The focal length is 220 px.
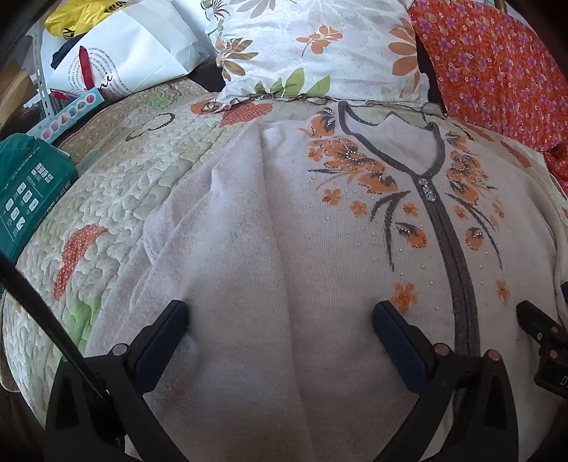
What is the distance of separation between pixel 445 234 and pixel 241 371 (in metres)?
0.158

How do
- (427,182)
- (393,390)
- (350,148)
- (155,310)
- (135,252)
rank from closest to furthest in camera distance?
(393,390), (155,310), (135,252), (427,182), (350,148)

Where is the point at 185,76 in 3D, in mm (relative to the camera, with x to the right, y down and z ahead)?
(-269, -453, 447)

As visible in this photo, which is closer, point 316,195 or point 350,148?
point 316,195

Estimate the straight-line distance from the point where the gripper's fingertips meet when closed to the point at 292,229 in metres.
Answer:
0.045

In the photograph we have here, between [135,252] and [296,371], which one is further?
[135,252]

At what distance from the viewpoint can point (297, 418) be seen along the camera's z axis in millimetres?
69

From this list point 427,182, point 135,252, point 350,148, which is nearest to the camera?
point 135,252

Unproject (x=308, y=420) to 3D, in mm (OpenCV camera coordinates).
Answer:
(12, 82, 73)

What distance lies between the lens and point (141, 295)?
0.112m

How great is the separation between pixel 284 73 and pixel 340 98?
0.107 metres

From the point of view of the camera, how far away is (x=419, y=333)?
69 millimetres

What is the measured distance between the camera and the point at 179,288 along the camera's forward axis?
0.111 metres

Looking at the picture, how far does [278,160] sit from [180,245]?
0.126 m

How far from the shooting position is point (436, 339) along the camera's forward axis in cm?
8.5

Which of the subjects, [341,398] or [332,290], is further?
[332,290]

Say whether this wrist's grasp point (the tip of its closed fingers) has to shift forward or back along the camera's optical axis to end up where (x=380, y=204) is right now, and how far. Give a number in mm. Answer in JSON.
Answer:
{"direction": "forward", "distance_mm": 24}

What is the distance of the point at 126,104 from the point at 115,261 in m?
0.502

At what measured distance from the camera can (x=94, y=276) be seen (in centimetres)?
12.8

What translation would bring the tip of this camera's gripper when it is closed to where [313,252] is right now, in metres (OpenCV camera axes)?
(0.020, -0.026, 0.004)

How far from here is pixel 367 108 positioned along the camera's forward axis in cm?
29.0

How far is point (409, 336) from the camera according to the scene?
0.069 m

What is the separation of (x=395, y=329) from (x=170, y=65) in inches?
26.07

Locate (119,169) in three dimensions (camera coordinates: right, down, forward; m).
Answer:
(-0.232, -0.099, 0.241)

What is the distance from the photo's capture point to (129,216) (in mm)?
172

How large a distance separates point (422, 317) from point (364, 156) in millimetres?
164

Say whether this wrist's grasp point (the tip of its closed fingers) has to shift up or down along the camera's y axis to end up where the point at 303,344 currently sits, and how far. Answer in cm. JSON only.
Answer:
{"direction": "down", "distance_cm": 1.8}
